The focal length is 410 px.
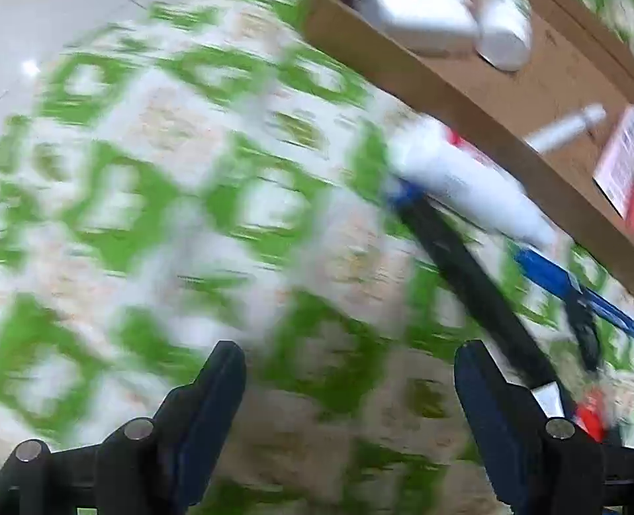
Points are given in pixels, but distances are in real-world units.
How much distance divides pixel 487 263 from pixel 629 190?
153 mm

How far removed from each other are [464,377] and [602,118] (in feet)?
0.848

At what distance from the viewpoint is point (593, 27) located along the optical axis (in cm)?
24.2

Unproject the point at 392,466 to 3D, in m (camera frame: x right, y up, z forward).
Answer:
(0.027, -0.080, 0.140)

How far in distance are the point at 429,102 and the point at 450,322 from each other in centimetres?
10.0

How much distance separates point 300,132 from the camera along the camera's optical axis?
0.156 m

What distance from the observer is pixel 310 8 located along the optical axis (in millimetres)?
162

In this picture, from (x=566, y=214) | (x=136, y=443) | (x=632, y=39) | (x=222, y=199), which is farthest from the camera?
(x=632, y=39)

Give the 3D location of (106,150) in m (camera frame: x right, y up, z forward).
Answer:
(-0.075, 0.037, 0.128)

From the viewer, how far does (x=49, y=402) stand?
0.343ft

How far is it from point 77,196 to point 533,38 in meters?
0.308

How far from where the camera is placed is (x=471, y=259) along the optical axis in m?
0.162

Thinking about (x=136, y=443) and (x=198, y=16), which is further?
(x=198, y=16)

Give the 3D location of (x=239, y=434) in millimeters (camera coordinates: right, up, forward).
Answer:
(-26, -58, 124)

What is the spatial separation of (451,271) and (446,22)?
128 millimetres

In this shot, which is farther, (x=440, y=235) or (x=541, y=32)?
(x=541, y=32)

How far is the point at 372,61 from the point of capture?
17.0 cm

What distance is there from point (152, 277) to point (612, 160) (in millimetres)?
281

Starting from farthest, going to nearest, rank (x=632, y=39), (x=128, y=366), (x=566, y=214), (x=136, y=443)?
(x=632, y=39) > (x=566, y=214) > (x=128, y=366) > (x=136, y=443)

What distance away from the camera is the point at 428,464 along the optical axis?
14.4 centimetres

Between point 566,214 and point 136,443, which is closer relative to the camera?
point 136,443

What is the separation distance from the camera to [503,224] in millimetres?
172

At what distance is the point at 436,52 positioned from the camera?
202 millimetres
